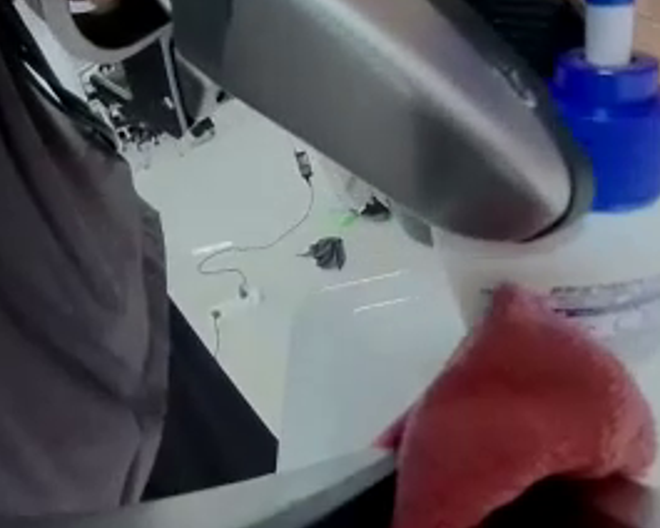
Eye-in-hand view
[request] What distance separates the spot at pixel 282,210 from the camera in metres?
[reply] 2.01 metres
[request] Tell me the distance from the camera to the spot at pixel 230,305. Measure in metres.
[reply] 1.61 metres
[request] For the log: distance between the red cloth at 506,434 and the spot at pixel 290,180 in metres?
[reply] 2.22 metres
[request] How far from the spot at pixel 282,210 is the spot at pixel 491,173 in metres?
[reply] 2.00 metres
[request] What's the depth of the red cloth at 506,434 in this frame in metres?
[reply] 0.07 metres
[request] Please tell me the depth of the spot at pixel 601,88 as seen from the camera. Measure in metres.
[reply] 0.05 metres
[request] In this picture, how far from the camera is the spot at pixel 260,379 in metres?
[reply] 1.26 metres
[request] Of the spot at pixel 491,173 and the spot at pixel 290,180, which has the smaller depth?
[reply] the spot at pixel 491,173
